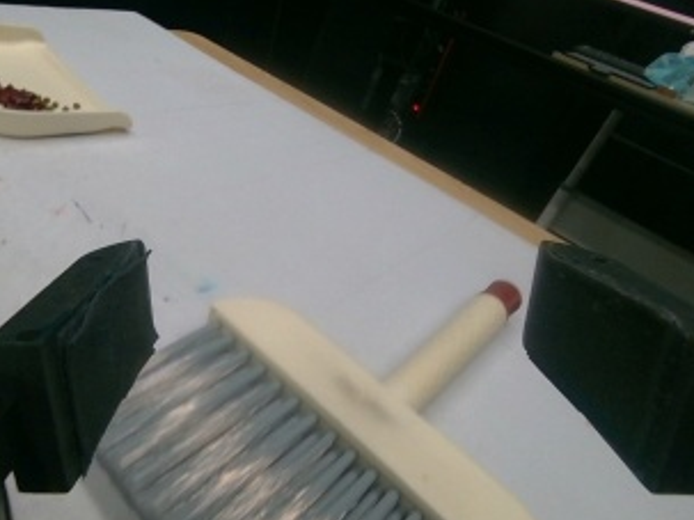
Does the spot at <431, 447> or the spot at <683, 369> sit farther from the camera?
the spot at <431, 447>

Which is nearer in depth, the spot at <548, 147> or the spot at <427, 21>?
the spot at <427, 21>

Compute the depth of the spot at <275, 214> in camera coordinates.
around 334 mm

